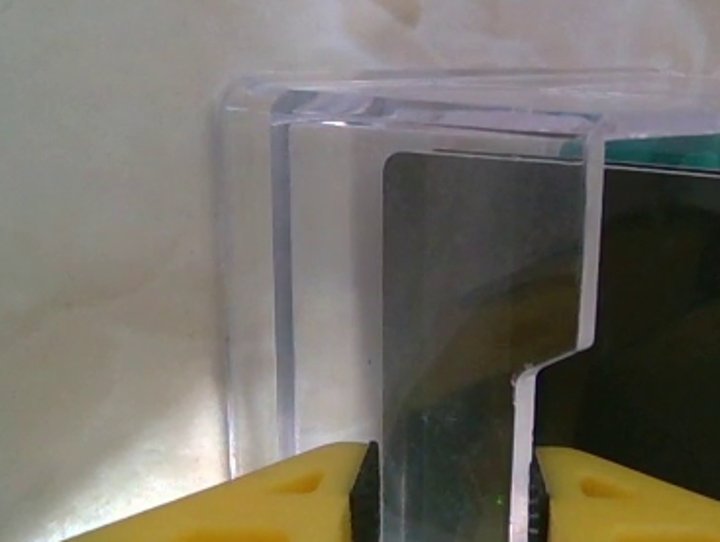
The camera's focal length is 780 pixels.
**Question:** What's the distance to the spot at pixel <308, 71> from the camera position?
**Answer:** Looks like 4.1 inches.

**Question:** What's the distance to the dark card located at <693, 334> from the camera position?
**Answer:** Looks like 3.5 inches.

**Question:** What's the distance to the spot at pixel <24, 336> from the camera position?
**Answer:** Looks like 3.6 inches.

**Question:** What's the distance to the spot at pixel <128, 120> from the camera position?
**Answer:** Looks like 3.7 inches.

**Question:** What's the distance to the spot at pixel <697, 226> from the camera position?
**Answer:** Looks like 3.4 inches.

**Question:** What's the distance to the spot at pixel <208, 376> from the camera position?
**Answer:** Looks like 4.2 inches.

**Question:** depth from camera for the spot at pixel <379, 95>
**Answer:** It's 4.4 inches away.

